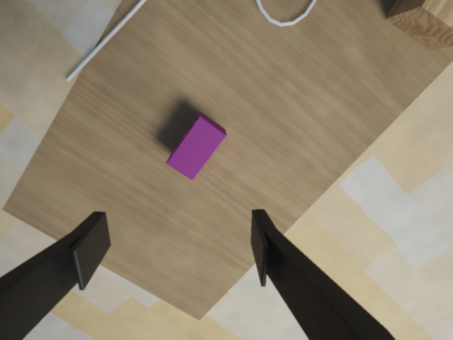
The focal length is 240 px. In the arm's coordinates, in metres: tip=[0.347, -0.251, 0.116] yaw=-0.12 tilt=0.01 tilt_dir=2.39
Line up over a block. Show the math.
Block: pixel (197, 146)
Going straight down, the gripper lands at: (195, 160)
Offset right in the image ≈ 0.002 m
Offset up in the image ≈ 0.013 m
Image right, in the arm's axes = (cos(yaw), sin(yaw)) = (cos(-0.12), sin(-0.12)) = (0.993, -0.120)
Image up, in the arm's axes = (-sin(yaw), cos(yaw)) = (0.120, 0.993)
Move = offset right × image right + offset up × image up = 0.002 × (0.993, -0.120) + 0.013 × (0.120, 0.993) = (0.004, 0.013) m
Goal = tip + move = (0.347, -0.251) + (0.004, 0.013) = (0.351, -0.238) m
Distance to move = √(0.004² + 0.013²) = 0.014 m
Lined up before the move (within 0.02 m)? 0.014 < 0.02, so yes
